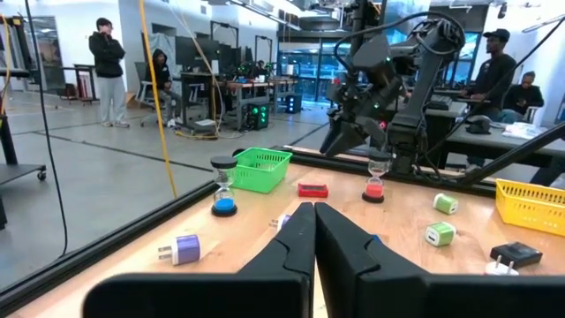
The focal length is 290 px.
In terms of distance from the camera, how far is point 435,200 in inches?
22.68

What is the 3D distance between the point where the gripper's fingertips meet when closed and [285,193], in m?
0.506

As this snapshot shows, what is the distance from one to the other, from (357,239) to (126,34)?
5990 millimetres

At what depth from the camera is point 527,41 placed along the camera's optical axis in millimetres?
3746

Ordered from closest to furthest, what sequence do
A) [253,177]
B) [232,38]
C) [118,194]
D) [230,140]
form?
[253,177]
[118,194]
[230,140]
[232,38]

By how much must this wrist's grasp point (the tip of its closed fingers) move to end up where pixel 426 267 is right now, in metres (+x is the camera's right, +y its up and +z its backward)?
(0.189, -0.128, -0.287)

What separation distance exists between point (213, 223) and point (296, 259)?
0.438m

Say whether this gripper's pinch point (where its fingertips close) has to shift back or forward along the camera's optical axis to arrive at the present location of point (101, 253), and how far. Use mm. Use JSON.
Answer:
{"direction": "forward", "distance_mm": 264}

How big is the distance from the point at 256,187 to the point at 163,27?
534.3cm

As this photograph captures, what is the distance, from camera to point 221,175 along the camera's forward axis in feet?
1.591

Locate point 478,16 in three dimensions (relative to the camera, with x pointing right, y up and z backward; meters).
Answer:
(2.640, 1.983, -3.862)

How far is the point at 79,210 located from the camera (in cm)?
204.1

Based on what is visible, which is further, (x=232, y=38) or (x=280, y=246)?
(x=232, y=38)

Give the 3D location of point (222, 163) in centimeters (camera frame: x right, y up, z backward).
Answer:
(-10.3, -0.4, -47.3)

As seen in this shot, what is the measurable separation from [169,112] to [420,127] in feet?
14.410

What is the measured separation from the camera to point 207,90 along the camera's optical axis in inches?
172.70

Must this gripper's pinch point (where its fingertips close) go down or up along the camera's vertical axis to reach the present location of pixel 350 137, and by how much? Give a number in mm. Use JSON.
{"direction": "up", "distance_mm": 66}

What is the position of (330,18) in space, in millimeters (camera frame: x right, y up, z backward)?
(748, 2323, -4637)

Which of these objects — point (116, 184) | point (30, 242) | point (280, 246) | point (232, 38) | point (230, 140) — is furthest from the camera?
point (232, 38)

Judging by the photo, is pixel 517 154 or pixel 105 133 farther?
pixel 105 133

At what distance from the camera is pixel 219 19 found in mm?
4765

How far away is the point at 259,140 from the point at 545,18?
12.963 ft

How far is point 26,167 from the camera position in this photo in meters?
2.456

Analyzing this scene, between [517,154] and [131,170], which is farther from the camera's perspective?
[131,170]

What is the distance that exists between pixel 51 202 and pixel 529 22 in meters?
5.578

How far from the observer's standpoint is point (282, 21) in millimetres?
4667

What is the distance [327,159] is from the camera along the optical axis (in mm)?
817
